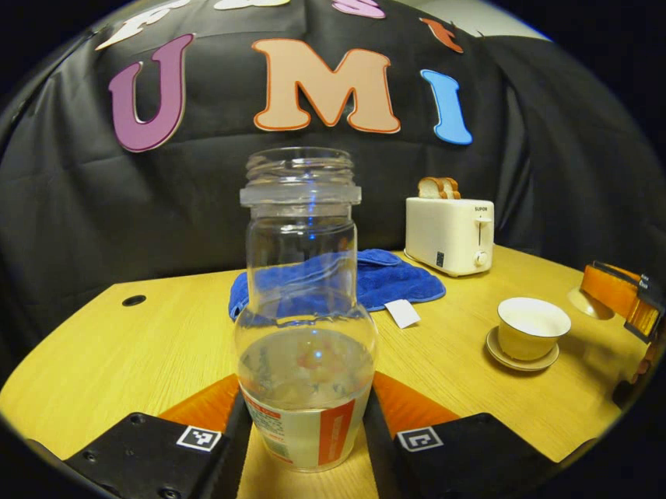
Looking at the wooden table at [154, 347] and the spot at [139, 319], what sits nearer the lens is the wooden table at [154, 347].
The spot at [397, 251] sits 603 millimetres from the camera.
The distance from the camera to the spot at [386, 194] comes out to 546 millimetres.
The spot at [467, 399] and the spot at [378, 442] differ in depth, and the closer of them is the spot at [378, 442].
The camera depth at the spot at [156, 329] is 260 millimetres.
